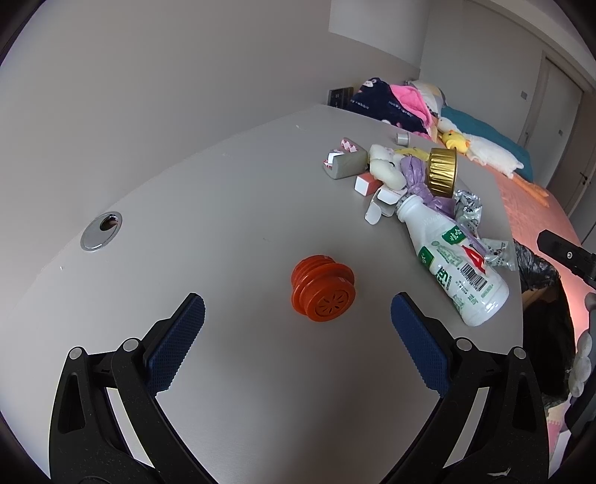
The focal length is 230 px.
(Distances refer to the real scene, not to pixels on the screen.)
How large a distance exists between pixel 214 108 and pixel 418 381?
16.29 inches

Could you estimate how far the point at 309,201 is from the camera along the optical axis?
250mm

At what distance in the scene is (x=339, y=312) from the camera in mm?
149

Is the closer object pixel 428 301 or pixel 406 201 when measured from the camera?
pixel 428 301

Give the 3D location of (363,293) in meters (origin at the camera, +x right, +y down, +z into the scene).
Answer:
(0.051, 0.045, 0.175)

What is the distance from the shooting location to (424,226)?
7.29 inches

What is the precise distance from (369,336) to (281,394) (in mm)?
74

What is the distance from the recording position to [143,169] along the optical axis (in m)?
0.248

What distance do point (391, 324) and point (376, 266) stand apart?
0.056 metres

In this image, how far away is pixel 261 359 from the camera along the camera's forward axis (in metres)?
0.134

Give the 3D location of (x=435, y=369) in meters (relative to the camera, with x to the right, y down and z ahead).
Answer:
(0.048, 0.046, 0.060)

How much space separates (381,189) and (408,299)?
15.8 cm

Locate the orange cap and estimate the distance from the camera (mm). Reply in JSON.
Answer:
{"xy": [322, 293], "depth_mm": 133}

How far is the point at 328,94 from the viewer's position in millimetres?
563

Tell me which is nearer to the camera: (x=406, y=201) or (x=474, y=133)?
(x=406, y=201)

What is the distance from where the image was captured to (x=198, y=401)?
10.8 centimetres

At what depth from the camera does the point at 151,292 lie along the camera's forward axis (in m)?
0.157

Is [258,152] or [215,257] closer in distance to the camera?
[215,257]
